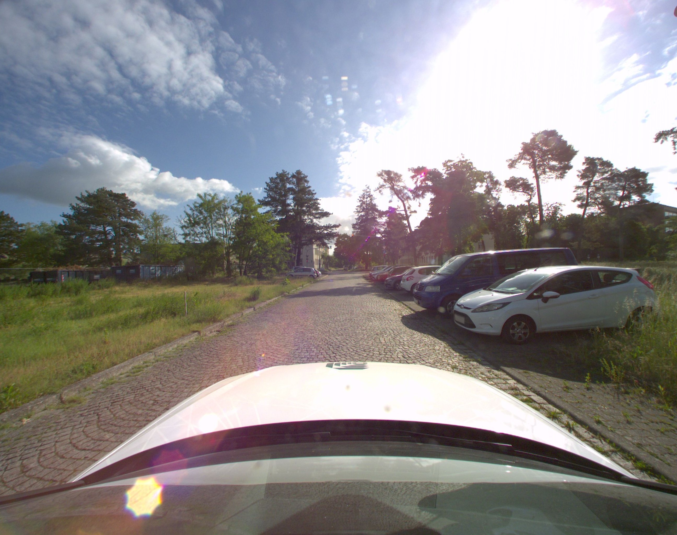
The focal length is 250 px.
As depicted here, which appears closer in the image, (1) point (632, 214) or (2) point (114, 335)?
(2) point (114, 335)

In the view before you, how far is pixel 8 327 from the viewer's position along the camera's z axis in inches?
258

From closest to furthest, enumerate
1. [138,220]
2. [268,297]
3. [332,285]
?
[268,297] → [332,285] → [138,220]

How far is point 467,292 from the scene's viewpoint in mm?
6411

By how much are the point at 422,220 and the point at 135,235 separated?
212 ft

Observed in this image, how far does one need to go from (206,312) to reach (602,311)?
9.59 meters

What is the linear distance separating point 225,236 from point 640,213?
212 feet

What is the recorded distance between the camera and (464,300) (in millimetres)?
5849

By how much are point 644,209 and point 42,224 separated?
115 metres

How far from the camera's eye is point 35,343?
197 inches

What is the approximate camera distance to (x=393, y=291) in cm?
1549

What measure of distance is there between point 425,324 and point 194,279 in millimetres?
25819

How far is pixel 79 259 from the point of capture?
162 feet

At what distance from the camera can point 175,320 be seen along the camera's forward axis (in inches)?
275

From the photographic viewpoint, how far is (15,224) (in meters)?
59.4

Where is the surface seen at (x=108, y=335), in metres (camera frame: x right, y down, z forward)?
(-4.85, 1.42, 5.23)

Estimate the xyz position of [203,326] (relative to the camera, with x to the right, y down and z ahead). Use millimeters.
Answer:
(-3732, 1599, 6772)

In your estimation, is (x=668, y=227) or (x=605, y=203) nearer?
(x=605, y=203)

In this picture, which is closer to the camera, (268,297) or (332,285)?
(268,297)

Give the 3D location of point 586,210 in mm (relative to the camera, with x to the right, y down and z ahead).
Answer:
(47701, -10767, 49732)

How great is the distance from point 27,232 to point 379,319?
269ft

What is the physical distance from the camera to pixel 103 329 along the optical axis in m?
5.90

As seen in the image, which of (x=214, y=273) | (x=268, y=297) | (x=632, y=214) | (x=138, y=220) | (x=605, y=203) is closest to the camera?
(x=268, y=297)
